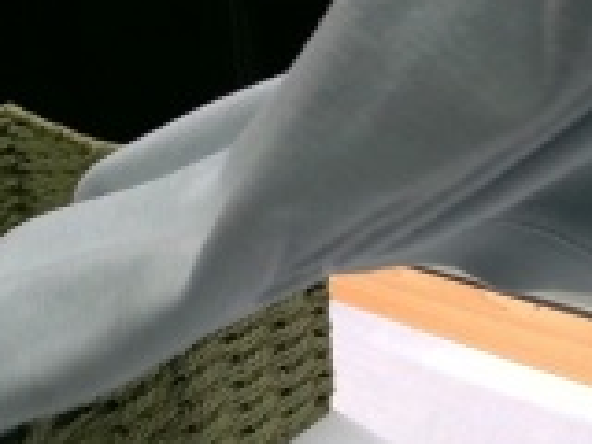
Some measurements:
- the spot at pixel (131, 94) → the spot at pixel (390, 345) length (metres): 1.141
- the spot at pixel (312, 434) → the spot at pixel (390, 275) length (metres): 0.204
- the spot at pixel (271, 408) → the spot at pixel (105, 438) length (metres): 0.085
